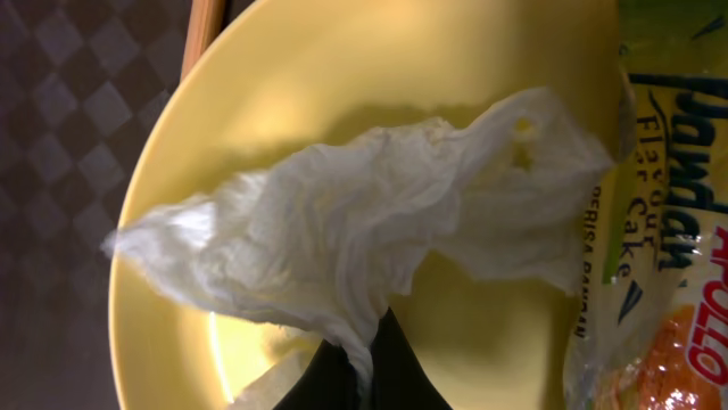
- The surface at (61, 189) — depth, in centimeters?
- 11.1 cm
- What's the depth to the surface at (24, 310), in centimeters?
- 11.7 cm
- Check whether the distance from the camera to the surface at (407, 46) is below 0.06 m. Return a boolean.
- false
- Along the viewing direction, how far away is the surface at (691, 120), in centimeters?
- 7.4 cm
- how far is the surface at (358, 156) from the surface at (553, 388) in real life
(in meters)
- 0.079 m
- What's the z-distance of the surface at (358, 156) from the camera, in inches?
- 3.5 in
